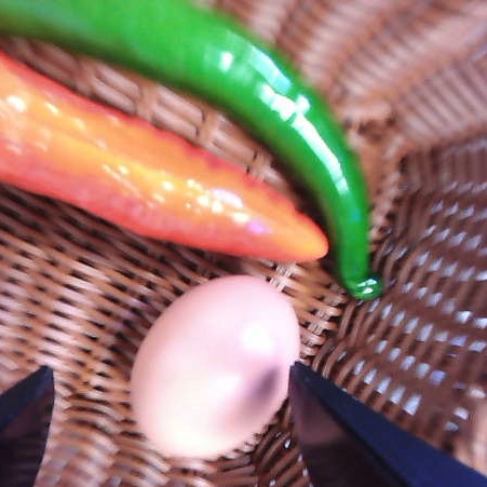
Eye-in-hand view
- What does the pinkish egg measure across?
- about 45 mm
- What depth does the camera see the pinkish egg at?
- about 137 mm
